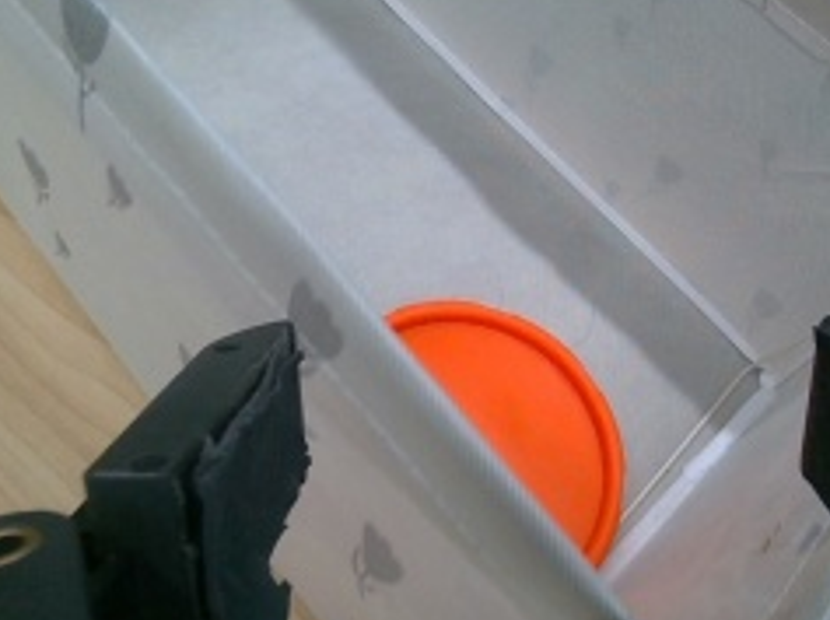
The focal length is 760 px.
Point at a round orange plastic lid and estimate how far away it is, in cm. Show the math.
Position in the image: (527, 394)
Edge pixels: (449, 303), (619, 503)
Span in the image = √((619 - 449)² + (503 - 303)²) = 262 px
True span ≈ 11.5 cm
Distance = focal length × true span / span in the image = 760 × 11.5 / 262 = 33.4 cm
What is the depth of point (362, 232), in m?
0.41
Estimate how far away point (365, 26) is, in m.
0.48
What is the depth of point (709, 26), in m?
0.37
